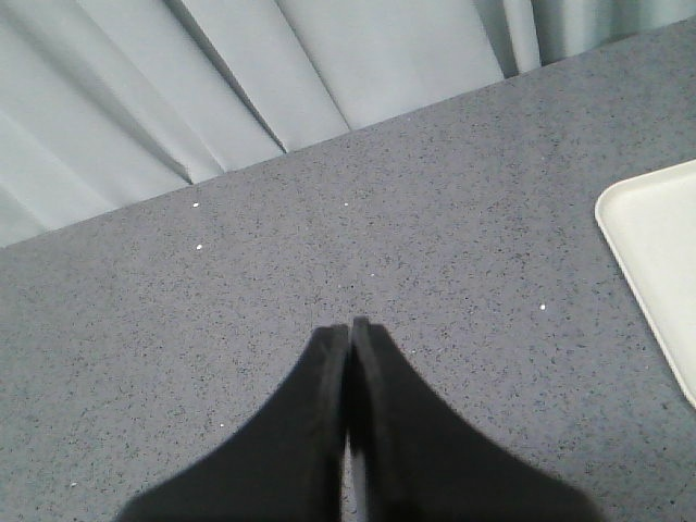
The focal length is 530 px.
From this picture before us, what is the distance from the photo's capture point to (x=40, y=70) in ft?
1.88

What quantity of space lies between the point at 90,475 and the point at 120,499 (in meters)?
0.05

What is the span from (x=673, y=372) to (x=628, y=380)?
3.0 centimetres

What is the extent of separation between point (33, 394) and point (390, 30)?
550 millimetres

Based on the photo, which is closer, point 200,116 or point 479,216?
point 479,216

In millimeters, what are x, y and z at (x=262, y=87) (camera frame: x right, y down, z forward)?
(-96, -165, 593)

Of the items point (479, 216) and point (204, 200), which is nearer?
point (479, 216)

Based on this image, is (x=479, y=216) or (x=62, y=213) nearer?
(x=479, y=216)

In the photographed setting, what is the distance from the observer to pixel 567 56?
627 mm

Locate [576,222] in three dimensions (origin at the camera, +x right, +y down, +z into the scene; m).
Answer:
(0.200, -0.013, 0.471)

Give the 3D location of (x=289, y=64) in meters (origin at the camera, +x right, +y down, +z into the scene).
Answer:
(-0.064, -0.185, 0.576)

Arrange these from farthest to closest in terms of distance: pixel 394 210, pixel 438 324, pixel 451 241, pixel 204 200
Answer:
pixel 204 200, pixel 394 210, pixel 451 241, pixel 438 324

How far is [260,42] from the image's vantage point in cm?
55.0

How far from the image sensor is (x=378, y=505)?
0.06 meters

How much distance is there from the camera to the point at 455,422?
0.07 m

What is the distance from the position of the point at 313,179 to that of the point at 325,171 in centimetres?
1.8

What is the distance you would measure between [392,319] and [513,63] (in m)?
0.34

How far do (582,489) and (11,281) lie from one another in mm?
738

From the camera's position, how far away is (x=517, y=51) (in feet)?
1.99

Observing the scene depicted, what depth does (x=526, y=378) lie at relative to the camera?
40.4cm

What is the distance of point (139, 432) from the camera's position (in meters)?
0.50

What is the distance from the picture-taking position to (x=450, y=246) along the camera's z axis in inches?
19.88

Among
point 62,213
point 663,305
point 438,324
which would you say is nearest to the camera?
point 663,305
